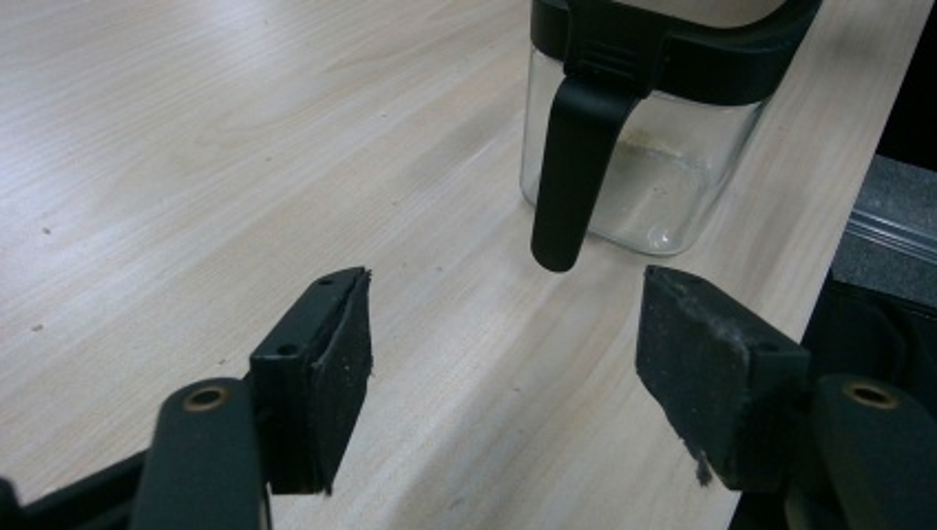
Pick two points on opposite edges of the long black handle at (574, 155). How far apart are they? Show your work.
Physical size ≈ 5.6 cm
Edges: (535, 257), (602, 84)
Size in the image = √((602 − 535)² + (257 − 84)²) = 186 px
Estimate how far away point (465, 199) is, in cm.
20.4
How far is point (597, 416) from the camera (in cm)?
14.4
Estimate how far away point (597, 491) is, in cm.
13.1
